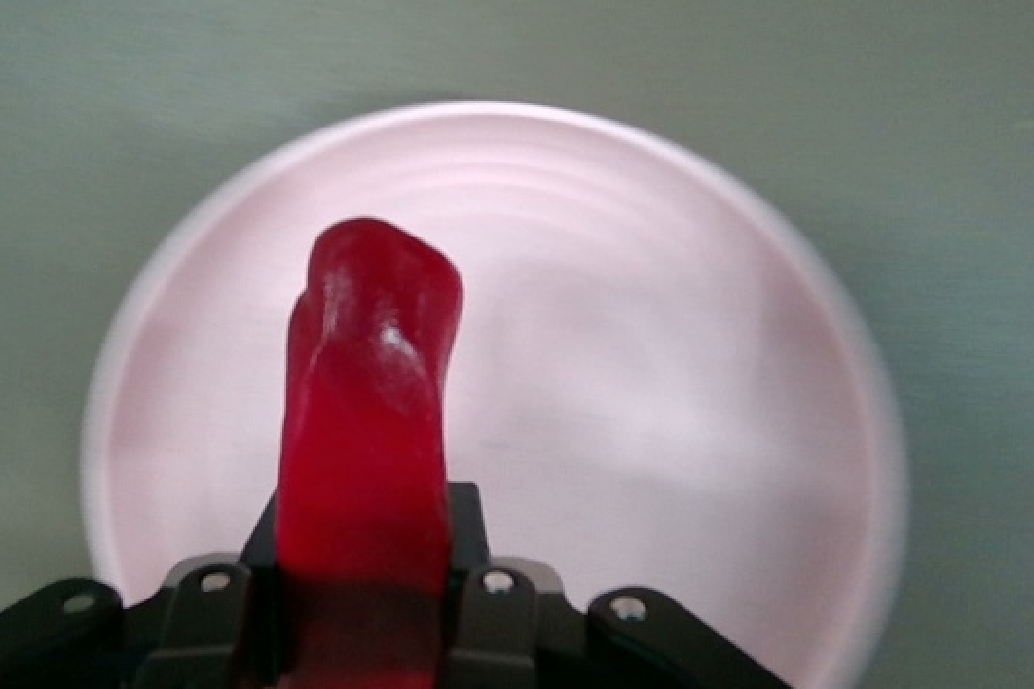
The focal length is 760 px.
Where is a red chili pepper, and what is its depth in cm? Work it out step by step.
Location: (363, 528)
Opposite edges: (281, 470), (444, 481)
Apparent span = √((444 − 281)² + (481 − 470)²) = 163 px
True span ≈ 2.6 cm
Distance from the camera = focal length × true span / apparent span = 760 × 2.6 / 163 = 12.1 cm
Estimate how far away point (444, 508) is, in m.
0.12
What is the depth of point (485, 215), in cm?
19.7
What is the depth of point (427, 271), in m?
0.13
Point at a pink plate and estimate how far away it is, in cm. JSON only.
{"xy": [674, 421], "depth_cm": 20.1}
